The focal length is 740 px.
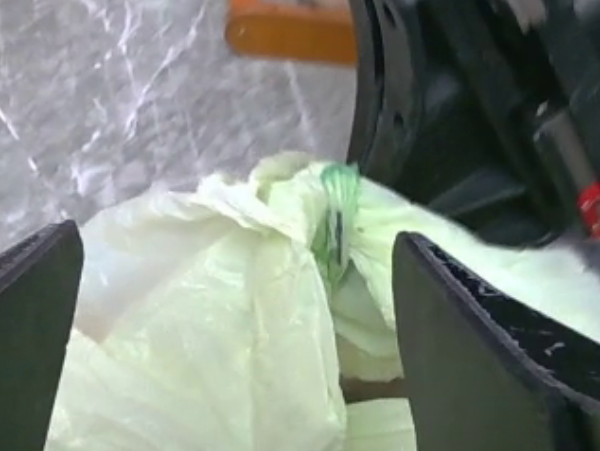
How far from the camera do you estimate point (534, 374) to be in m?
0.08

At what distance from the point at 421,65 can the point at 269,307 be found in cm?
7.5

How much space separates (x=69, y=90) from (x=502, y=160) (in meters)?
0.31

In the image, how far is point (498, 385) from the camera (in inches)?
3.39

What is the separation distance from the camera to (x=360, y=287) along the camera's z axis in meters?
0.22

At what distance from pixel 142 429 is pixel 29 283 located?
113mm

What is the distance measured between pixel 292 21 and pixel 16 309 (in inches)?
15.10

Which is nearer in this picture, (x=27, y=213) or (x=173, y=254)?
(x=173, y=254)

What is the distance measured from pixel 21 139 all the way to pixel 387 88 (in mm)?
286

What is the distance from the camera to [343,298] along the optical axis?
0.22 m

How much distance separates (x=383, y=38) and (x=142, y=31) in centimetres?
32.4

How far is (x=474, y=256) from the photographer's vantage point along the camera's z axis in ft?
0.69

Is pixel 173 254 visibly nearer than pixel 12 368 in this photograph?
No

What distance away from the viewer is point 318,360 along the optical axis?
0.19m

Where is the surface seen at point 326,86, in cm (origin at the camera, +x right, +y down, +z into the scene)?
(1.7, -9.3, 49.1)

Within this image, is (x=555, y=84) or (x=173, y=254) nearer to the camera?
(x=555, y=84)

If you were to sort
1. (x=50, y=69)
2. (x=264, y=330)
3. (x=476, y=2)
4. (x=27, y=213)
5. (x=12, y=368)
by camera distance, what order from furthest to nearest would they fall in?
(x=50, y=69) → (x=27, y=213) → (x=264, y=330) → (x=476, y=2) → (x=12, y=368)

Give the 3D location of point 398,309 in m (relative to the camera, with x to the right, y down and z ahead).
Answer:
(0.019, 0.016, 0.147)

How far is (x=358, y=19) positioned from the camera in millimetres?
213

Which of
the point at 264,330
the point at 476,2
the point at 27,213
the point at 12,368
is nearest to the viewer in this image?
the point at 12,368

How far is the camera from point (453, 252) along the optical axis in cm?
21.0

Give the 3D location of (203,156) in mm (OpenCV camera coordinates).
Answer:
(-58, -42, 444)

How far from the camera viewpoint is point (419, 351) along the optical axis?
0.13m
